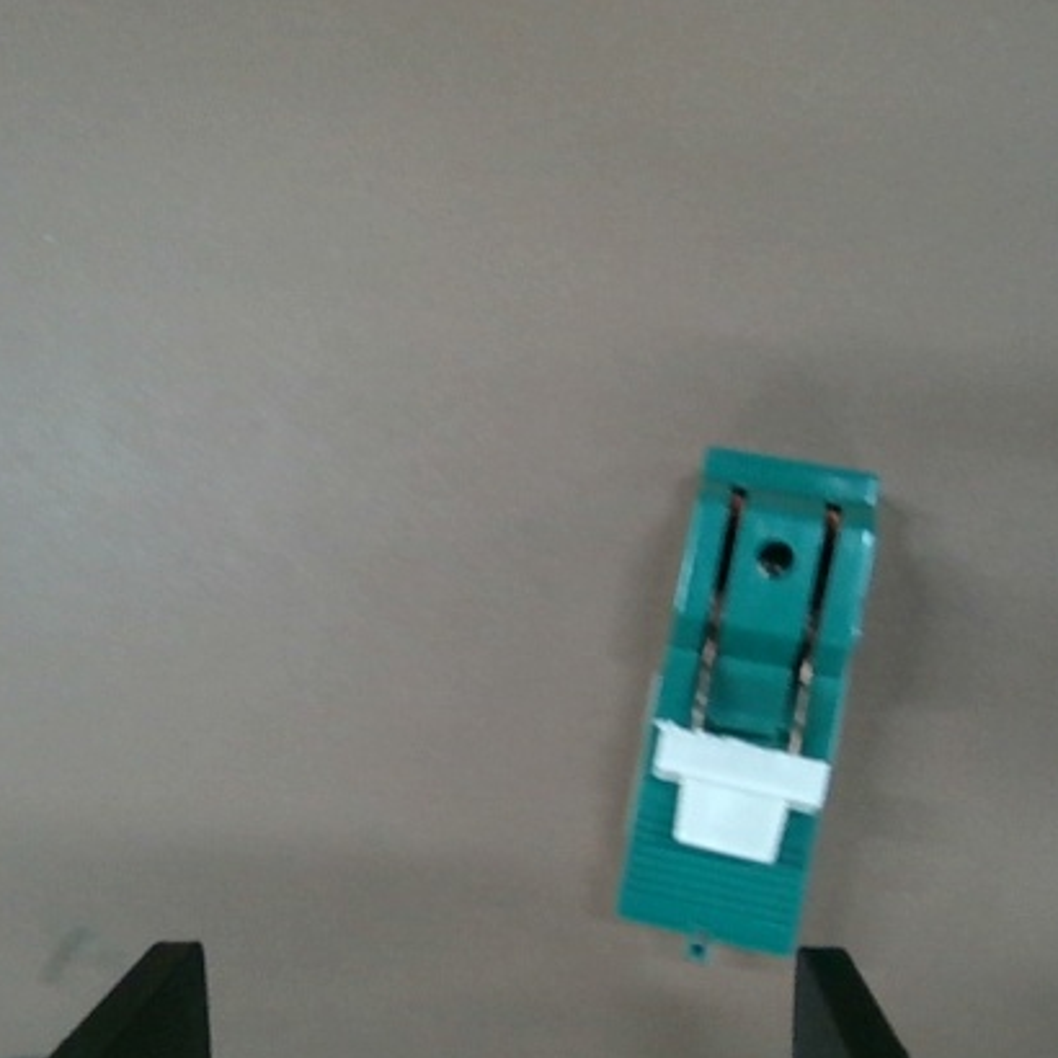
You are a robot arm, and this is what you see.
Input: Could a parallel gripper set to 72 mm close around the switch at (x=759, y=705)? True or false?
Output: True
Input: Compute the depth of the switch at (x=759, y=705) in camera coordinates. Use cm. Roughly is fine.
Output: ~23 cm
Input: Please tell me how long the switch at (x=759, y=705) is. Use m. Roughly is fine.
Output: ~0.12 m
